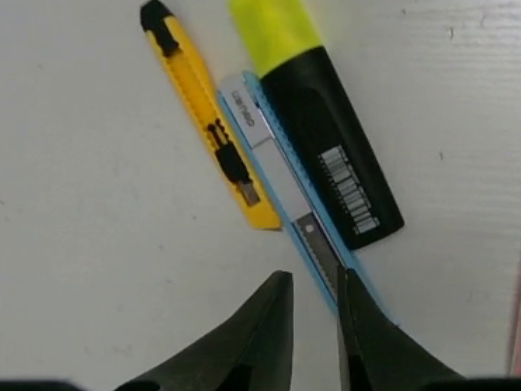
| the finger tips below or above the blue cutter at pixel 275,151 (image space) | below |
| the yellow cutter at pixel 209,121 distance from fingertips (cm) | 10 |
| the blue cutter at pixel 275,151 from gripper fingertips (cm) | 8 |
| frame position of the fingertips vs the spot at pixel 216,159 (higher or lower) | lower |
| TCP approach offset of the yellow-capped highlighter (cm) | 7 |
